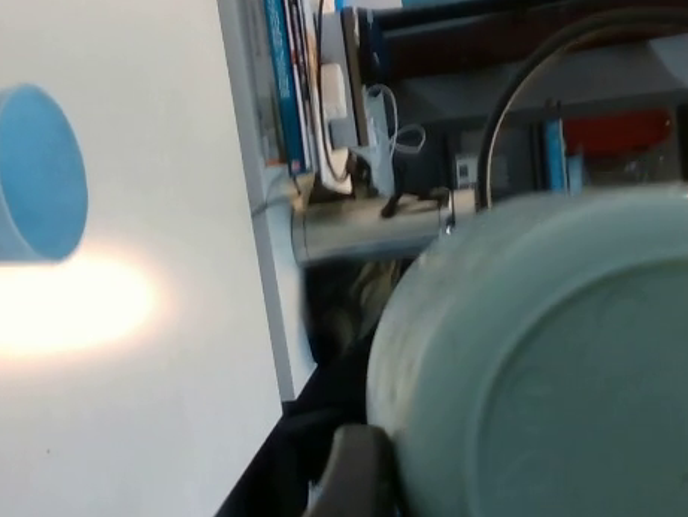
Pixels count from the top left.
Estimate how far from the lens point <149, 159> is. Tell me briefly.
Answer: 712 mm.
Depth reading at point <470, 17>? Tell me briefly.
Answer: I'd estimate 2224 mm.
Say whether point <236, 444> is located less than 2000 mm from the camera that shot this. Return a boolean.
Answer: True
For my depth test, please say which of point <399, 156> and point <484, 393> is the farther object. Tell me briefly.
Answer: I think point <399, 156>.
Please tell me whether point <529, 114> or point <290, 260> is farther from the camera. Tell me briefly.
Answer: Point <529, 114> is further away.
